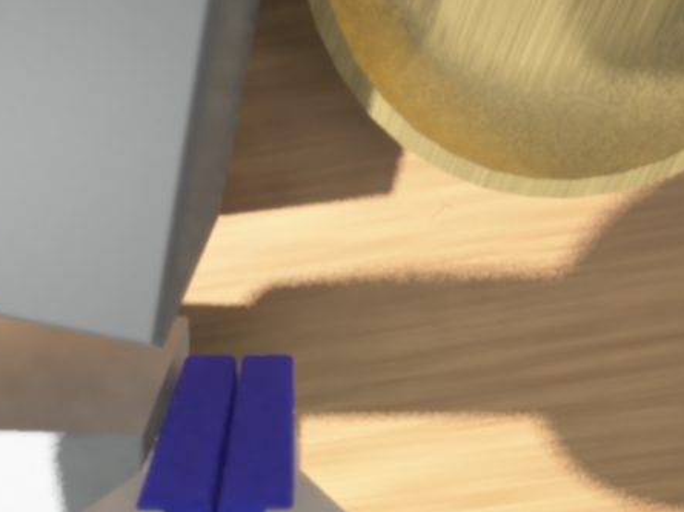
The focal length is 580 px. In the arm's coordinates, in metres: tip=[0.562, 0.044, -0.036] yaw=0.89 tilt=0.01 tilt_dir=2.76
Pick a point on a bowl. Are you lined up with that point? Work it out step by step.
Bowl: at (552, 16)
Spot straight below the gripper: (247, 364)
Gap right in the picture ≈ 0.053 m
Gap up in the picture ≈ 0.068 m
Picture right, in the arm's axes = (cos(yaw), sin(yaw)) = (cos(0.89), sin(0.89)) = (0.629, 0.777)
Picture up, in the arm's axes = (-sin(yaw), cos(yaw)) = (-0.777, 0.629)
Move = gap right × picture right + gap up × picture up = 0.053 × (0.629, 0.777) + 0.068 × (-0.777, 0.629) = (-0.019, 0.084) m
Goal = tip + move = (0.562, 0.044) + (-0.019, 0.084) = (0.543, 0.128) m
Distance to move = √((-0.019)² + 0.084²) = 0.086 m
Lined up (within 0.02 m)? 0.086 ≥ 0.02, so no
